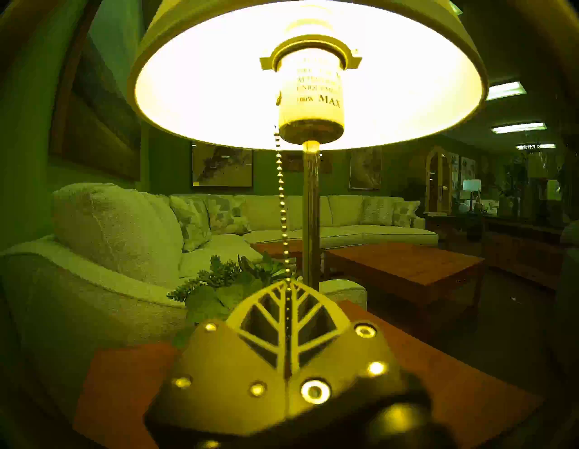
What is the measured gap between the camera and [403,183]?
4.091 meters

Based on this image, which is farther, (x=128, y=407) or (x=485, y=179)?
(x=485, y=179)

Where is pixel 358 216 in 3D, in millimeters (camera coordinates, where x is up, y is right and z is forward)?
(97, 1058, 3290)

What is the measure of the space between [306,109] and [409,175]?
4.703 metres

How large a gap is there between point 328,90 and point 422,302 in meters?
1.292

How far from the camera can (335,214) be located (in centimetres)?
310.7

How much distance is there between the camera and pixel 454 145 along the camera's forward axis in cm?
493.4

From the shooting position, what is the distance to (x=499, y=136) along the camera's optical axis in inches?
168.89

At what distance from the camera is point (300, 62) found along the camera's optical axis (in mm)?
123

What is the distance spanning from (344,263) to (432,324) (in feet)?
2.385

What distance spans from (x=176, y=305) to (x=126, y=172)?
138.9cm

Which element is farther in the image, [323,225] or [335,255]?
[323,225]

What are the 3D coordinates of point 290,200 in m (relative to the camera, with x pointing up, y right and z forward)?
(0.298, 0.027, 2.843)

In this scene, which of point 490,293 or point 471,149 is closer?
point 490,293

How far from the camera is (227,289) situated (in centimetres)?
36.8

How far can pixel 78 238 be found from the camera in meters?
0.426

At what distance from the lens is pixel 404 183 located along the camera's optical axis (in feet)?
13.447
